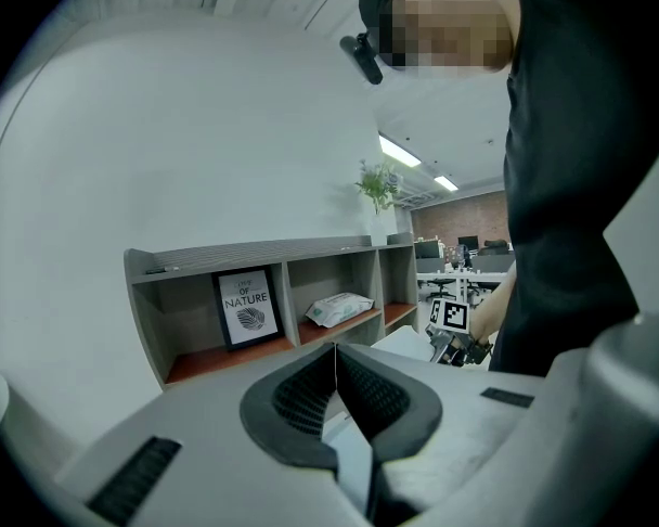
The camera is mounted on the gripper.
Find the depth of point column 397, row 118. 62.3 in.
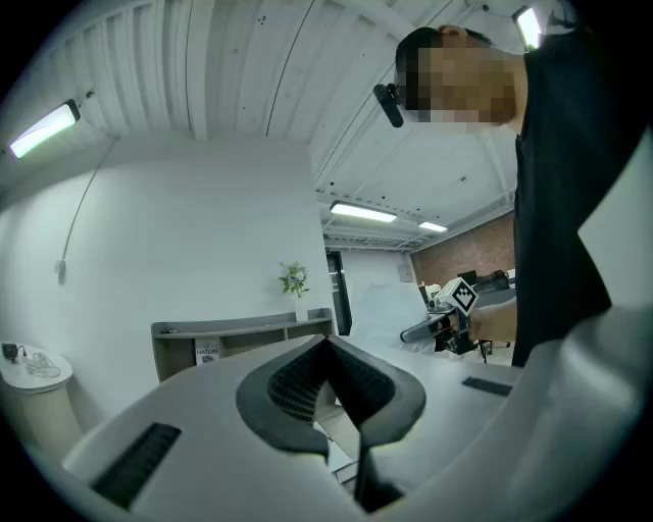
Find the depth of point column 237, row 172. 37.3 in.
